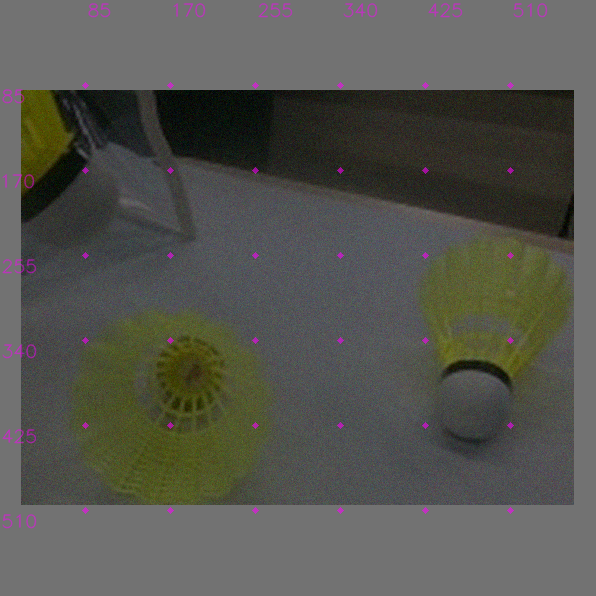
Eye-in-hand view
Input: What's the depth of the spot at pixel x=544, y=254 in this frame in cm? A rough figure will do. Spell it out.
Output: Twenty-nine centimetres
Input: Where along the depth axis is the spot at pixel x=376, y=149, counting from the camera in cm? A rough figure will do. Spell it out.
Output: One hundred eighty-five centimetres
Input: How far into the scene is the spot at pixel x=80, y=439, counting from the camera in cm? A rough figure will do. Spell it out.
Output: Twenty-one centimetres
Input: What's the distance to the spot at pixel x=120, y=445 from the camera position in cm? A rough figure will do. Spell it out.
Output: Twenty-two centimetres
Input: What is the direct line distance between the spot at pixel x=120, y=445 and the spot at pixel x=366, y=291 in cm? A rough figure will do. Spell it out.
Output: Twenty centimetres
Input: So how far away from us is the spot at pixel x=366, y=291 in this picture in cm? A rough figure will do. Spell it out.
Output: Thirty-nine centimetres
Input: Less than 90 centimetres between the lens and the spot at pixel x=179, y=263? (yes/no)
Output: Yes
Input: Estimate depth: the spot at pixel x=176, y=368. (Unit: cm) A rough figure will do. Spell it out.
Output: Twenty-five centimetres
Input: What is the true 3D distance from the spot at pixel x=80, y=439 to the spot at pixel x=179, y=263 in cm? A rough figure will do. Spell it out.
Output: Twenty-two centimetres
